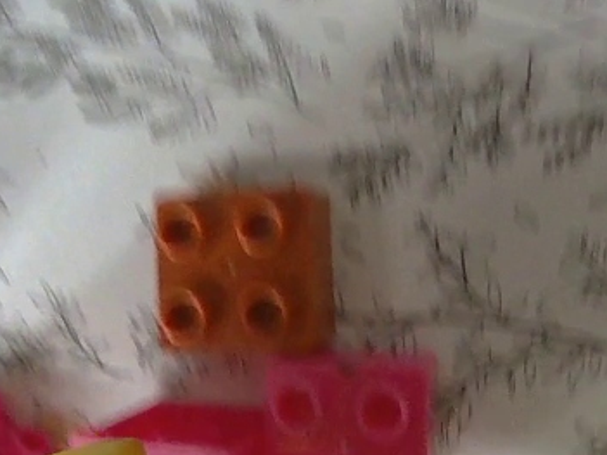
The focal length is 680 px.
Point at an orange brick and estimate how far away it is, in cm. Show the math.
Position in the image: (244, 270)
Endpoints: (158, 274), (333, 268)
Size in pixels = √((333 - 158)² + (274 - 268)²) = 175 px
Real size ≈ 3.5 cm
Distance = focal length × real size / size in pixels = 680 × 3.5 / 175 = 13.6 cm
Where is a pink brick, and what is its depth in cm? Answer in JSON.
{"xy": [346, 443], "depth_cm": 12.2}
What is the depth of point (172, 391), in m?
0.152
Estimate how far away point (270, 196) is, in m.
0.128
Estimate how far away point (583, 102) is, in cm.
14.0
